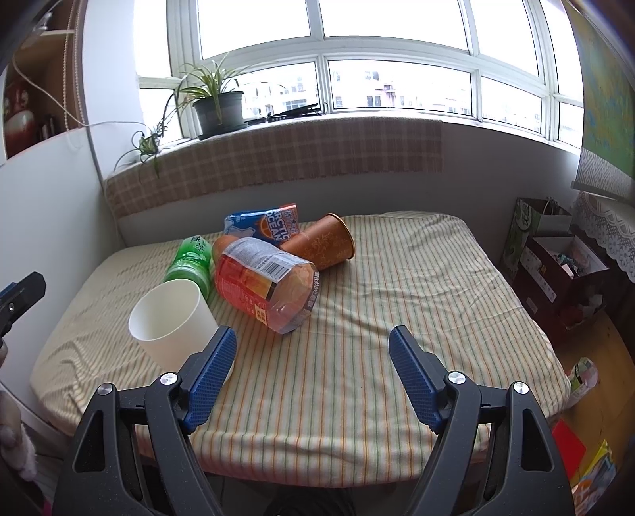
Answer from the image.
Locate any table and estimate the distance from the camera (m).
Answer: [397, 317], 0.25 m
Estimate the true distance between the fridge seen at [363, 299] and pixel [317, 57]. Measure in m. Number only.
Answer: No fridge in view
